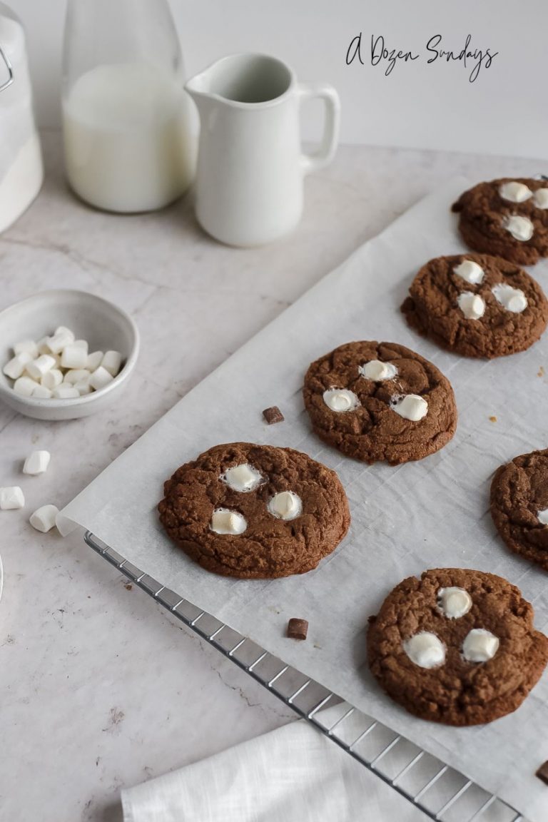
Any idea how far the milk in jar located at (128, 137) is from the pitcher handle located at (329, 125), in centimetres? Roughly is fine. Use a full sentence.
A string stretched from the milk in jar located at (128, 137) to the pitcher handle located at (329, 125) would measure 12 cm.
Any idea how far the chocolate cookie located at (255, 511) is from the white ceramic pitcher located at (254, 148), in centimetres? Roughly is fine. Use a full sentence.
A string stretched from the chocolate cookie located at (255, 511) to the white ceramic pitcher located at (254, 148) would measure 22 cm.
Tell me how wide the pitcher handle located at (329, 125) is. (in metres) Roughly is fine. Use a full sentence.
Width-wise, the pitcher handle located at (329, 125) comes in at 0.03 m.
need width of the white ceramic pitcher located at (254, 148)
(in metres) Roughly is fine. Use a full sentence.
Side to side, the width of the white ceramic pitcher located at (254, 148) is about 0.08 m.
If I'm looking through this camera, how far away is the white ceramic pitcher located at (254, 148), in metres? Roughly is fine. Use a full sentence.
Looking through the camera, the white ceramic pitcher located at (254, 148) is about 0.79 m away.
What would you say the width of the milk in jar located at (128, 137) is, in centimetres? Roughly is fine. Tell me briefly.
The milk in jar located at (128, 137) measures 9 cm across.
